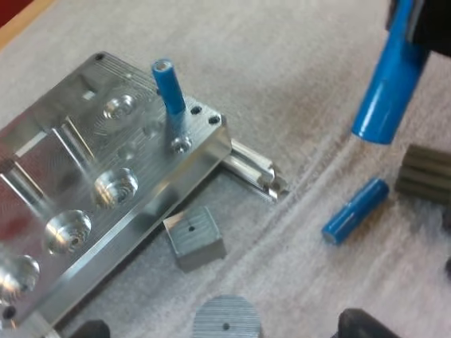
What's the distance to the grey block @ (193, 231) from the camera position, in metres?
Close to 0.397 m.
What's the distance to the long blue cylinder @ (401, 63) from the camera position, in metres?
Close to 0.186 m.
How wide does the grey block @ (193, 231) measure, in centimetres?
The grey block @ (193, 231): about 3.9 cm.
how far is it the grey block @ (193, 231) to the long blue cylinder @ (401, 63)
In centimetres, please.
Close to 24.0 cm.
